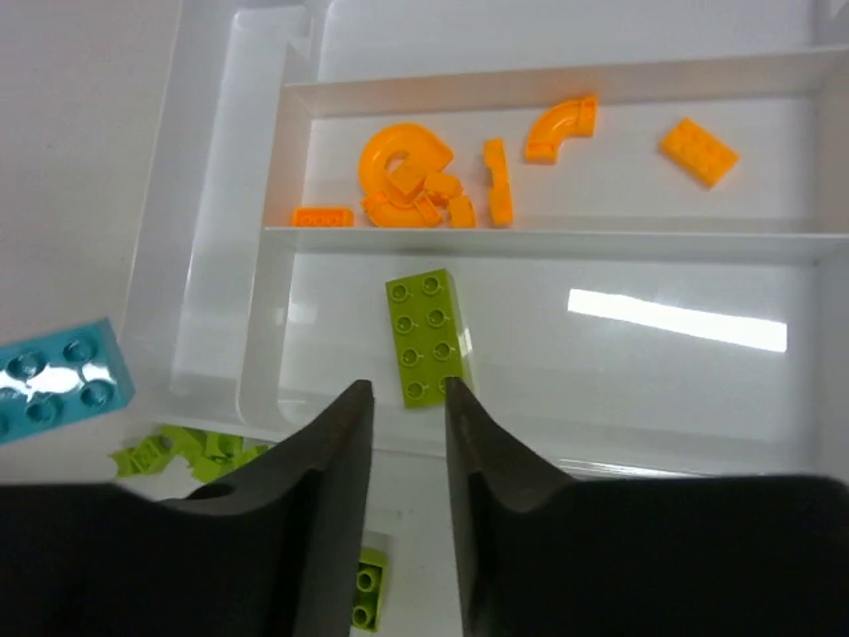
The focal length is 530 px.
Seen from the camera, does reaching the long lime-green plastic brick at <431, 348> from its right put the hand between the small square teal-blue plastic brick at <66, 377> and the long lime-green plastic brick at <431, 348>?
no
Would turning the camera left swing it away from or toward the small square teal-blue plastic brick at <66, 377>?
toward
